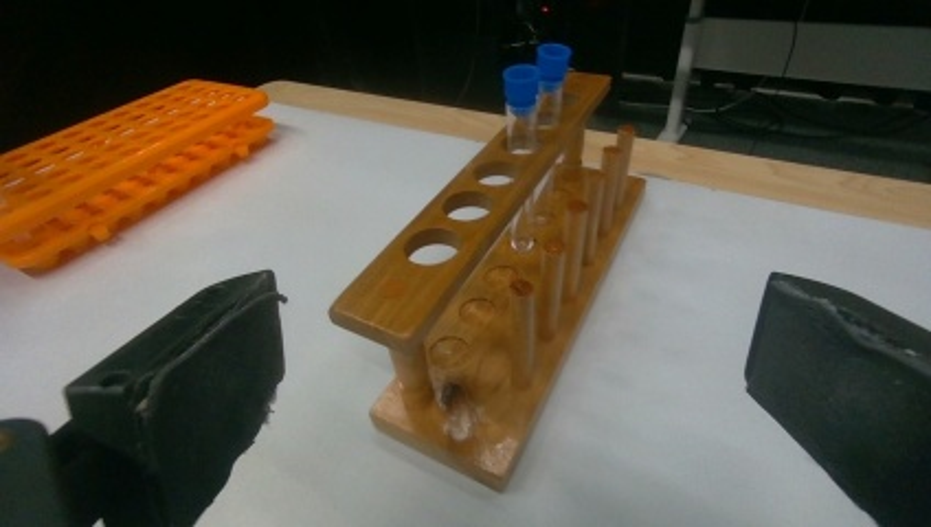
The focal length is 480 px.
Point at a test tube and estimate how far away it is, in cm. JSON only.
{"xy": [521, 75], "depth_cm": 22.1}
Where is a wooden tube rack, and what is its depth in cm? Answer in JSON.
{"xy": [473, 317], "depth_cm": 25.4}
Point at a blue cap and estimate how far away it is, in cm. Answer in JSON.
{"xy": [554, 53], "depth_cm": 24.1}
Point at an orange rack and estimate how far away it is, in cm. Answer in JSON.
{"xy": [95, 176], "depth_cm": 34.9}
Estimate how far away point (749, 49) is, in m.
1.413
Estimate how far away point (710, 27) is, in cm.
142.2
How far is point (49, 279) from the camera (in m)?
0.337
